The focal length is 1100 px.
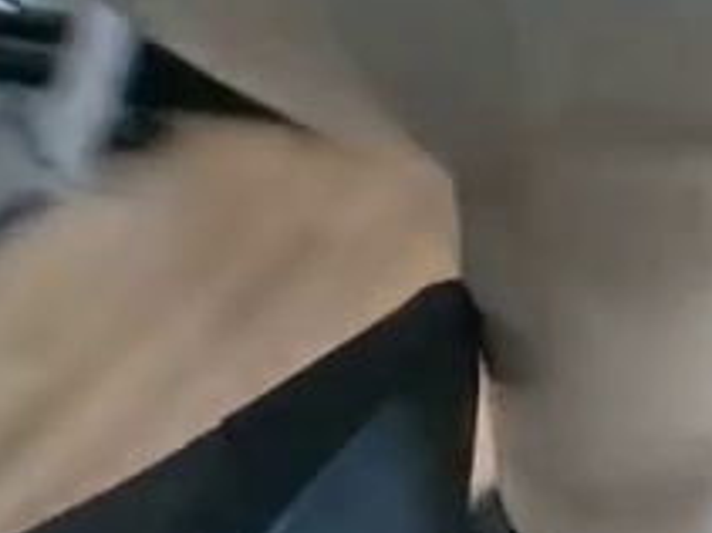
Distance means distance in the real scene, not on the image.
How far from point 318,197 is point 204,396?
0.16 metres

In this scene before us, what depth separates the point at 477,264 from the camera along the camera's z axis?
9.9 centimetres

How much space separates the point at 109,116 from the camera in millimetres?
700

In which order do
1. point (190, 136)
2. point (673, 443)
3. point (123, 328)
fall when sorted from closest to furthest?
point (673, 443)
point (123, 328)
point (190, 136)

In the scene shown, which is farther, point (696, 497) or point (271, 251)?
point (271, 251)

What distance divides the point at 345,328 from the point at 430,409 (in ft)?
1.45

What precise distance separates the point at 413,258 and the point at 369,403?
489 millimetres

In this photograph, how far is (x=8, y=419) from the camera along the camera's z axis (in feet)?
1.69

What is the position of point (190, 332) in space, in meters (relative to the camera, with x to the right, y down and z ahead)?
(-0.073, 0.029, 0.547)

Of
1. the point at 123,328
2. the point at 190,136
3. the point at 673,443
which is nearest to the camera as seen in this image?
the point at 673,443

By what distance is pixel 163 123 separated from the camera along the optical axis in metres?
0.72

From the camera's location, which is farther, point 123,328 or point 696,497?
point 123,328

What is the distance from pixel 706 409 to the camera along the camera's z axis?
10.2 centimetres

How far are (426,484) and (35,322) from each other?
50.4cm

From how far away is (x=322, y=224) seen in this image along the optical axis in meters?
0.61

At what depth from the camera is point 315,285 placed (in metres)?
0.56

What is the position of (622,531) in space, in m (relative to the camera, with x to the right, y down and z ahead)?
(0.028, 0.028, 0.116)

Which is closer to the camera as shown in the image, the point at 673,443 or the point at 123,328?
the point at 673,443

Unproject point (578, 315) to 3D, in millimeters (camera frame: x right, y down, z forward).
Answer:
(19, 4, 95)

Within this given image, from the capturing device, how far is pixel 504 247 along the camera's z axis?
9.2 cm

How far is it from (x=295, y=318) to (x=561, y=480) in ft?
1.41

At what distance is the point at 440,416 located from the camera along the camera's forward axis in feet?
0.30
